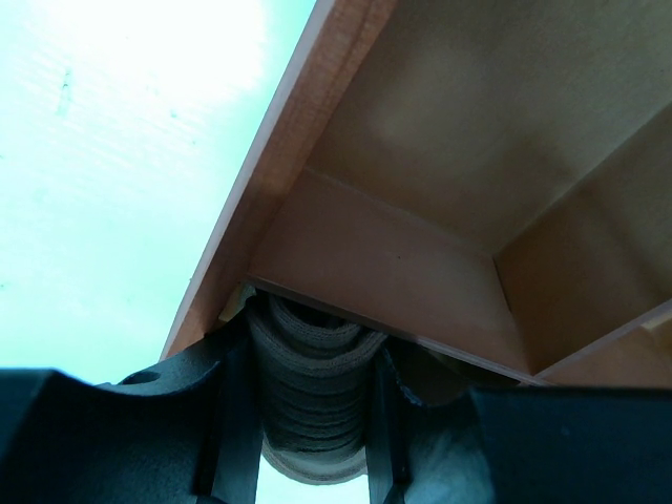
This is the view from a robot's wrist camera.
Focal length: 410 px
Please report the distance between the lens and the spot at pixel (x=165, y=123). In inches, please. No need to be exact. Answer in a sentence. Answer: The spot at pixel (x=165, y=123) sits 4 inches from the camera.
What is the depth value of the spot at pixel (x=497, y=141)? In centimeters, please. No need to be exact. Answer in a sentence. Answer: The depth of the spot at pixel (x=497, y=141) is 11 centimeters.
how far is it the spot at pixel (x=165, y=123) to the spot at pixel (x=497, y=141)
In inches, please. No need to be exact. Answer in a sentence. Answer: The distance separating the spot at pixel (x=165, y=123) and the spot at pixel (x=497, y=141) is roughly 4 inches.
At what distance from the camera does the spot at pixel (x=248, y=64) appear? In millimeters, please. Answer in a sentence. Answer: Looking through the camera, the spot at pixel (x=248, y=64) is about 100 millimeters away.
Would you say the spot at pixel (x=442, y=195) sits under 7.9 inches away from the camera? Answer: yes
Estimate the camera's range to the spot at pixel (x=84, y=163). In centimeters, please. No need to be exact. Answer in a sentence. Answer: The distance between the lens and the spot at pixel (x=84, y=163) is 12 centimeters.
